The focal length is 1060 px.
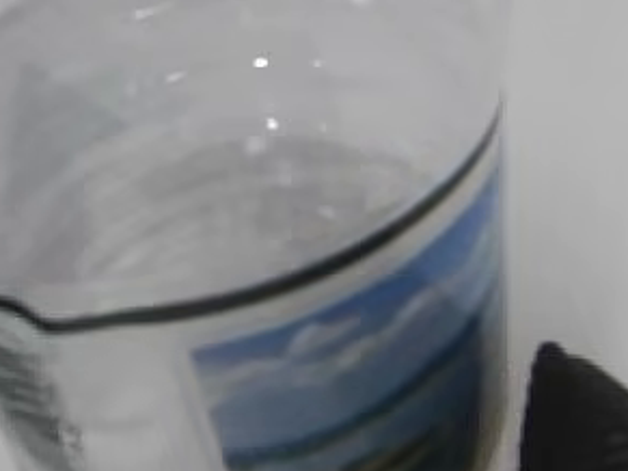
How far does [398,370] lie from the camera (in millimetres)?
103

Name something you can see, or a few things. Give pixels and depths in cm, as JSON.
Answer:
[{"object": "bottle", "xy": [244, 368], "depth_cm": 9.4}]

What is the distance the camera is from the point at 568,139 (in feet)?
0.973

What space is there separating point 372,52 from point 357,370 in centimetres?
25.4

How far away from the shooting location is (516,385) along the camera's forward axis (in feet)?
0.778

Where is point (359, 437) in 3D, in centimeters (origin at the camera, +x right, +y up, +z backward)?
(0.4, -2.0, -10.5)

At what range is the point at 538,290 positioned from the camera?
25.6 cm

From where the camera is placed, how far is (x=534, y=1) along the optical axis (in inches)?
13.84

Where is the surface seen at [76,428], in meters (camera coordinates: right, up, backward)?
(-0.023, -0.019, -0.102)

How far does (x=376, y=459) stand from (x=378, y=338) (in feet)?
0.052

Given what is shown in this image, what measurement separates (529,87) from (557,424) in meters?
0.220

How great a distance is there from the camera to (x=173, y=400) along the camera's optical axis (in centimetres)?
9.5

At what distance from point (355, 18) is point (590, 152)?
104 mm

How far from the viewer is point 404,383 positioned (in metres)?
0.105

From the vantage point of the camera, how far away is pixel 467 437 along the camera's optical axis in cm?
12.0
